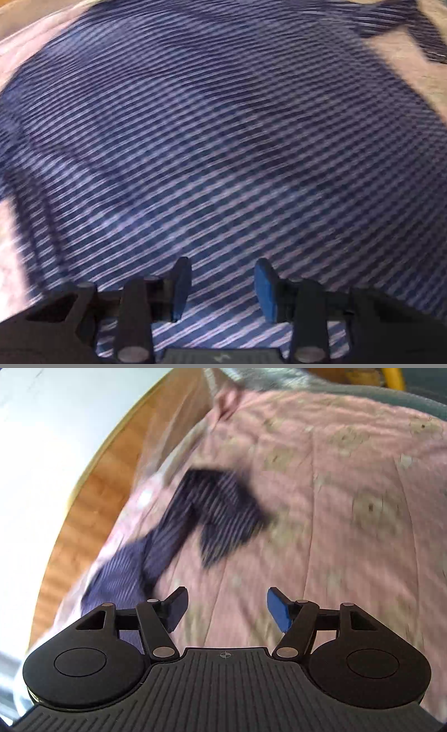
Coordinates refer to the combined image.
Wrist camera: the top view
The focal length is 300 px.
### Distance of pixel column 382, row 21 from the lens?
46.3 cm.

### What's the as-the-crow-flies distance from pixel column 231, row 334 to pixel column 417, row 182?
Straight line: 25.7 cm.

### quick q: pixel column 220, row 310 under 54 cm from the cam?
yes

